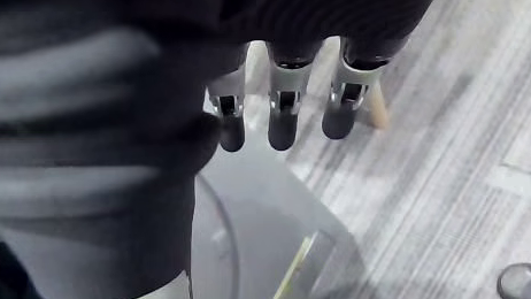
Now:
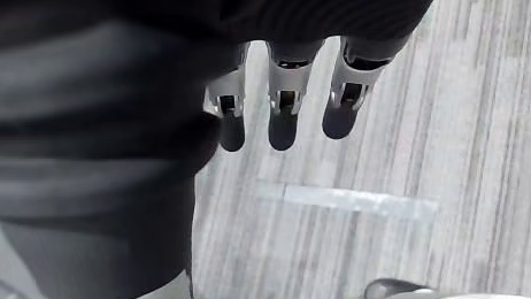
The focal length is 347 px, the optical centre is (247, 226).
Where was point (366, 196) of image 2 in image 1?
out of view
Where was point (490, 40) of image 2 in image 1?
out of view
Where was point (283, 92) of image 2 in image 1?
on the gripper
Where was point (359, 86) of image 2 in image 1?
on the gripper
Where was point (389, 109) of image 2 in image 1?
out of view
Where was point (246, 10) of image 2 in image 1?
on the gripper
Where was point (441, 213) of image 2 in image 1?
out of view
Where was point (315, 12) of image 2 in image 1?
on the gripper
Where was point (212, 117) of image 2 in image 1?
on the gripper
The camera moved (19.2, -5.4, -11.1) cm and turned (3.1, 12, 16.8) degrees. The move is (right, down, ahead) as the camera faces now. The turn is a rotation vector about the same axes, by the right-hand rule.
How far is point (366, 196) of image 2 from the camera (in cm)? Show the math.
Match in image 1: out of view, so can't triangulate
Depth ≈ 58.8 cm
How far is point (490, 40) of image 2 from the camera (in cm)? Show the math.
Match in image 1: out of view, so can't triangulate
Depth ≈ 57.5 cm
